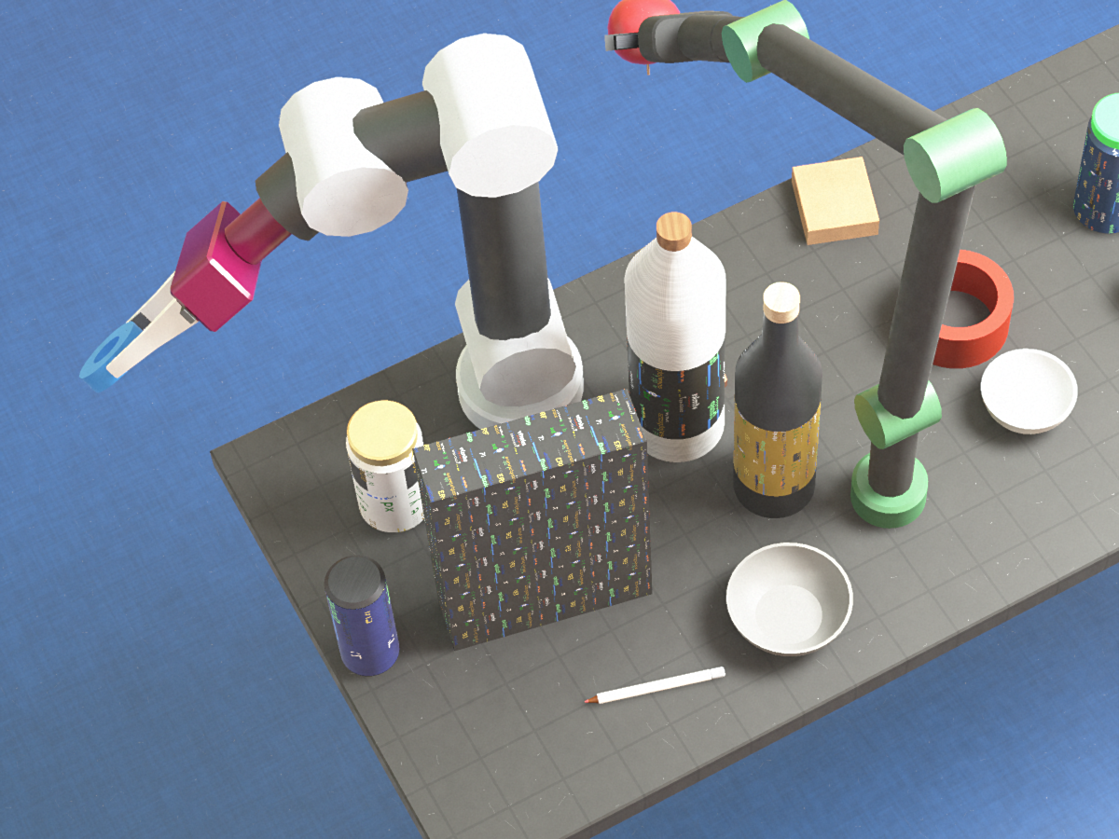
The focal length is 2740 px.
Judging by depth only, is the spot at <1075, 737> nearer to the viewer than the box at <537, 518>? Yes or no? no
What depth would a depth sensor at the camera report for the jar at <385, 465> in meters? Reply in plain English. The jar at <385, 465> lies at roughly 2.43 m from the camera.
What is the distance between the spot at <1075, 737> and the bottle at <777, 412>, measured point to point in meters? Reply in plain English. A straight line from the spot at <1075, 737> to the bottle at <777, 412> would be 1.09 m long.
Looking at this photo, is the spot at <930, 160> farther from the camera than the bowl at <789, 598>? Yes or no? no
